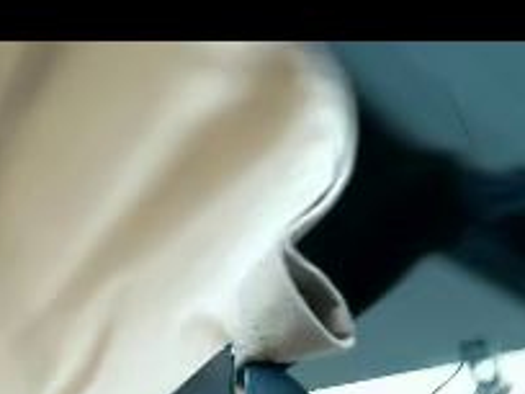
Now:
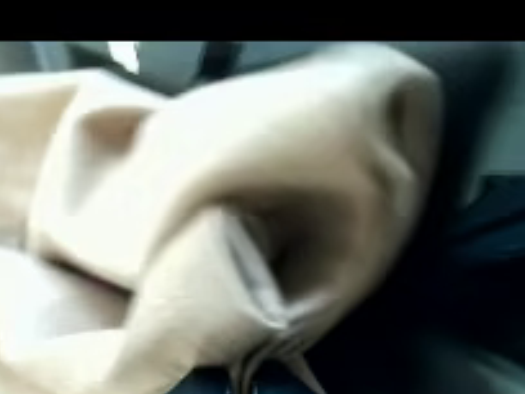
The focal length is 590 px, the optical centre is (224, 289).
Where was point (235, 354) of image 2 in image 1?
moved
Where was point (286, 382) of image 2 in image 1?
on the gripper
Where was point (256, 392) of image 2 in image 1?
on the gripper
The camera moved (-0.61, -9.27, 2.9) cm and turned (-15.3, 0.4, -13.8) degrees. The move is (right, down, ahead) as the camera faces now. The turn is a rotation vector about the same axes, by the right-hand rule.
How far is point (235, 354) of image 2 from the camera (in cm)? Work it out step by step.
Match in image 1: it moved, so can't triangulate
Estimated depth ~ 13.6 cm
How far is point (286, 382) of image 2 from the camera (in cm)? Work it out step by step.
Match in image 1: it moves with the camera, so can't triangulate
Estimated depth ~ 13.9 cm
